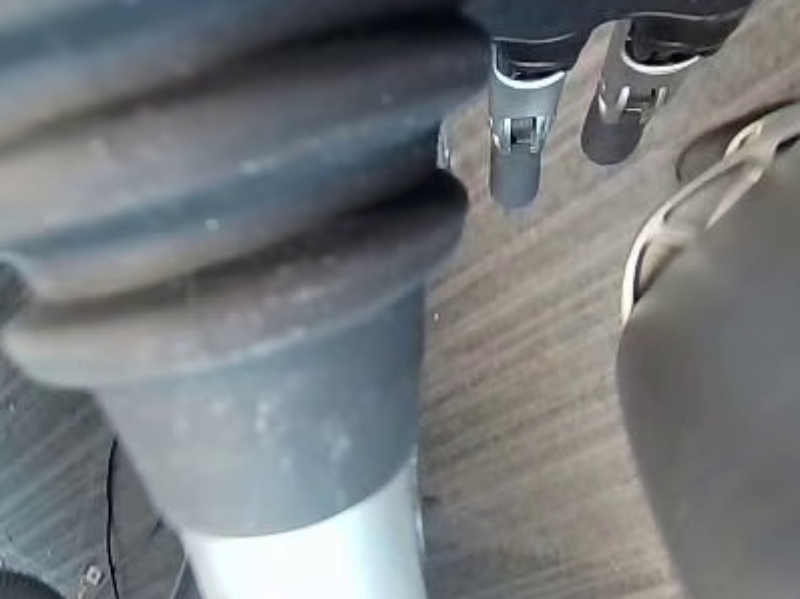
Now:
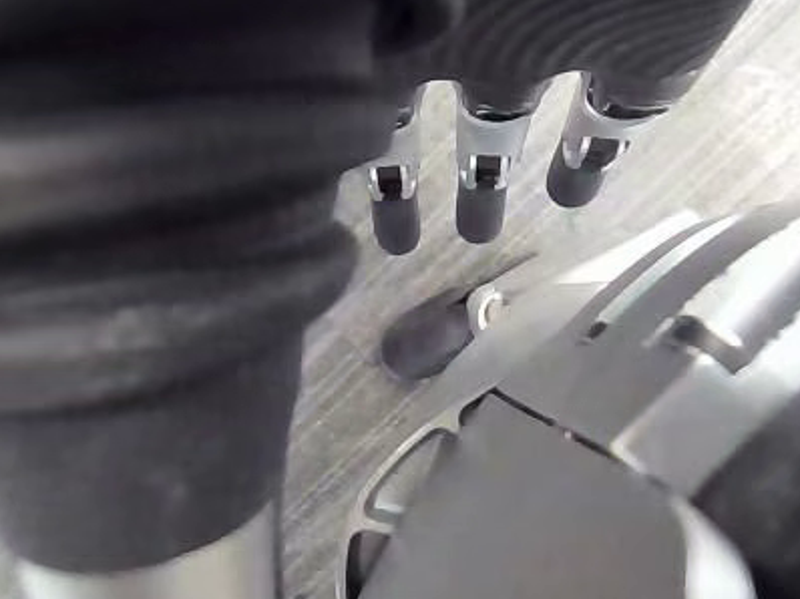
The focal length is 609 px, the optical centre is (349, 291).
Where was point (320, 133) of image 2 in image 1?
on the gripper
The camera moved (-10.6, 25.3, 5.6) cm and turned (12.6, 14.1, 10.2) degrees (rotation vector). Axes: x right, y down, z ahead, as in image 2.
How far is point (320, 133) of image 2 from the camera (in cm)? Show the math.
Same point in image 1: it moves with the camera, so can't triangulate
Depth by eye ≈ 6.1 cm
